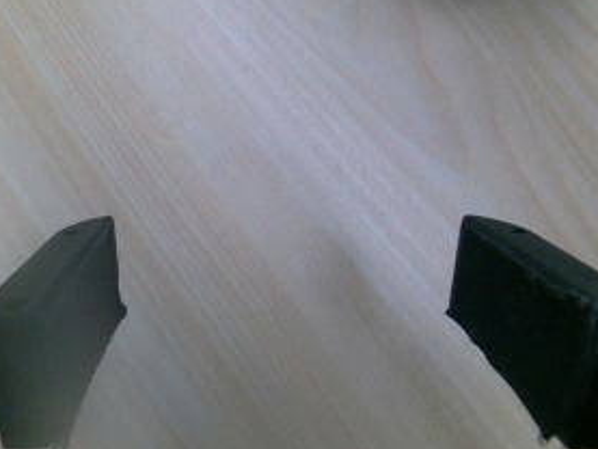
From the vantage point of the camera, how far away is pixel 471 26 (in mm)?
167

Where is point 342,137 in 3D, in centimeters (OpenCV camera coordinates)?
(1.4, -3.0, 16.2)

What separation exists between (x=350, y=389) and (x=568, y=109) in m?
0.120

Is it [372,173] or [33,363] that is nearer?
[33,363]

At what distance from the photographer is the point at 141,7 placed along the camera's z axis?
0.520ft

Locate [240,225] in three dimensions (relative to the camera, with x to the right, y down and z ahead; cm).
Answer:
(-2.0, 0.0, 15.9)

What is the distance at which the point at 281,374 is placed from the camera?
0.159 metres

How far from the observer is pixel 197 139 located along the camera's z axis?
159mm

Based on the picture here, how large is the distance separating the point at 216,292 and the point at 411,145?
3.25 inches

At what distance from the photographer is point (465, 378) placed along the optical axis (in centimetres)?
16.4

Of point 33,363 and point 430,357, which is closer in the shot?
point 33,363

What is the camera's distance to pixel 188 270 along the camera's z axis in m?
0.158

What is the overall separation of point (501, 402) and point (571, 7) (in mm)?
135

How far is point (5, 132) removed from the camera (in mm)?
154

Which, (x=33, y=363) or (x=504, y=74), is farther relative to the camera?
(x=504, y=74)

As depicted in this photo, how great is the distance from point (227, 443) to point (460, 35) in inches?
6.30

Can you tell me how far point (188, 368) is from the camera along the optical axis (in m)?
0.157

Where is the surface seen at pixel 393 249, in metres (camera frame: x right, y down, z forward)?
(0.031, 0.008, 0.163)

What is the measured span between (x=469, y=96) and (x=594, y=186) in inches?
2.02

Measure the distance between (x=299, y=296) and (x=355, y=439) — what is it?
0.051m

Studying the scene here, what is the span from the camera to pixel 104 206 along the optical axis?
0.156m
